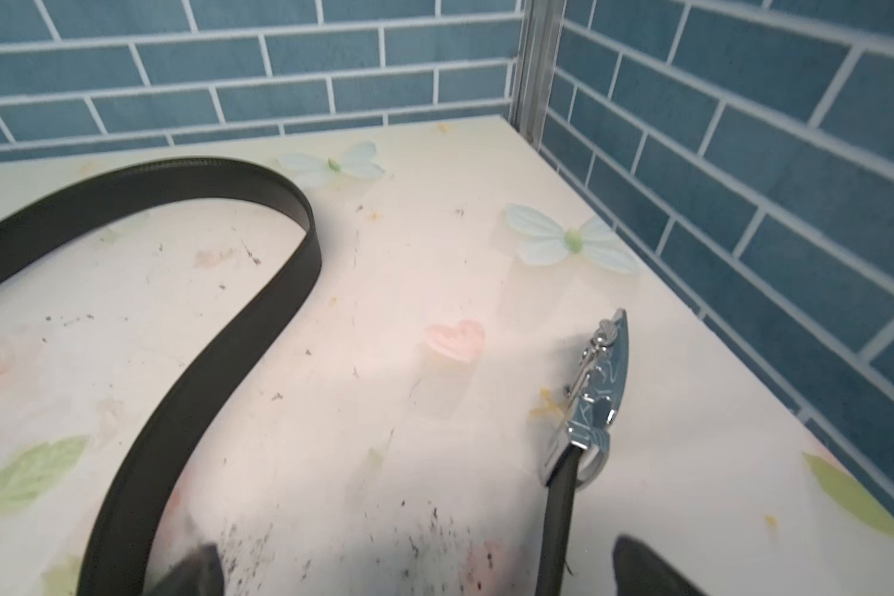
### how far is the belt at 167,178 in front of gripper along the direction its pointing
~12.2 in

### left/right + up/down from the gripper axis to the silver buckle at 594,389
3.6 in to the right, 0.9 in down

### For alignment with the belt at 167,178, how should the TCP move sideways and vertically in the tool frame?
8.3 in to the left, 1.6 in up

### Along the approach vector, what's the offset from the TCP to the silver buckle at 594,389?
~4.0 in

